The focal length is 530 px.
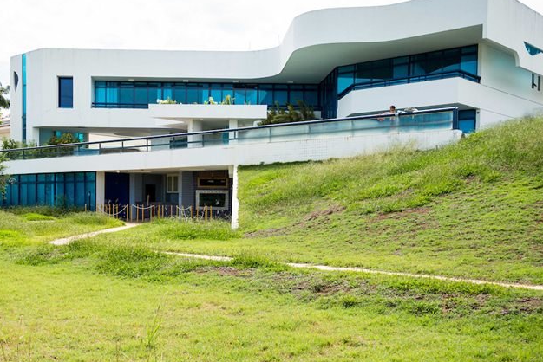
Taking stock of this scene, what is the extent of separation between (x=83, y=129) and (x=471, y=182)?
33.8 meters

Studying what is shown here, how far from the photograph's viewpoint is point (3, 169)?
32263 mm

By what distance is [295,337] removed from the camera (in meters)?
6.41

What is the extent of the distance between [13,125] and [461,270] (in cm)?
4119

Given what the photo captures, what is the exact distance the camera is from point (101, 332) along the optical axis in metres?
6.63

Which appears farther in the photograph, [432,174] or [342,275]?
[432,174]

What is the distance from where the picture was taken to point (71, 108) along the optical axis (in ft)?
134

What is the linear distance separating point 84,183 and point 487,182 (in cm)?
2433

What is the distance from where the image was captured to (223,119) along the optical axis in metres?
37.4

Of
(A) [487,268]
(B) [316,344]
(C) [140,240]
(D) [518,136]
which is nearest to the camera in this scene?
(B) [316,344]

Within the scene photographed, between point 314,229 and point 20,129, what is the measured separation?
34518 mm

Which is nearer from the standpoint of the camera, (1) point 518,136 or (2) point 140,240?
(2) point 140,240

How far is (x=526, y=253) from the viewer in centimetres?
1045

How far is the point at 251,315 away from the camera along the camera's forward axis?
7522 mm

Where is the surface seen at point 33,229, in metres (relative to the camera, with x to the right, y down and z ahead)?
(-9.35, 1.89, 20.35)

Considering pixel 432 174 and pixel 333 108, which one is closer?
pixel 432 174

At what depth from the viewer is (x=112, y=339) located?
6.35 m

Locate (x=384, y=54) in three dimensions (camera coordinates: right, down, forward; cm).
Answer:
(674, -753, 3237)

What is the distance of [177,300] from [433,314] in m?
3.94

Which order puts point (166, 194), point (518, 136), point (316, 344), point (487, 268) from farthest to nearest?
point (166, 194) > point (518, 136) > point (487, 268) > point (316, 344)

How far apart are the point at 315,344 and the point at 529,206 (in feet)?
29.1

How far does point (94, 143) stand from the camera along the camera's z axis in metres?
30.6

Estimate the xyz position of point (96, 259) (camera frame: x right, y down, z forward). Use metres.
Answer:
(-4.22, 1.89, 12.55)
